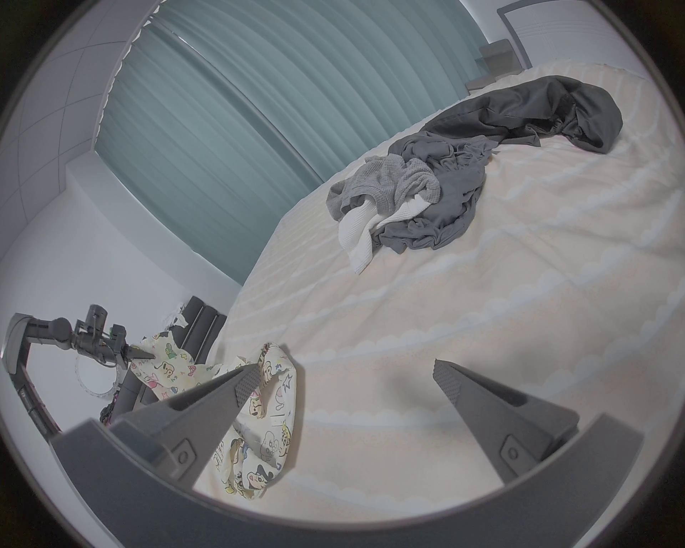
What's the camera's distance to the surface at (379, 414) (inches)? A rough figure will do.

The camera is 6 in from the surface at (379, 414).

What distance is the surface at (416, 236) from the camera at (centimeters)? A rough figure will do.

The camera is 25 cm from the surface at (416, 236).

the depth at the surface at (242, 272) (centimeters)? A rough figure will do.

206 cm, roughly.

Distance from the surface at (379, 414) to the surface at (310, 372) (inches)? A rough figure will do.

Straight line: 5 in.

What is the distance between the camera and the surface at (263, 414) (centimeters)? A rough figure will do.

It's 23 cm away.

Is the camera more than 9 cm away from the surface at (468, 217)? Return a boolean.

true

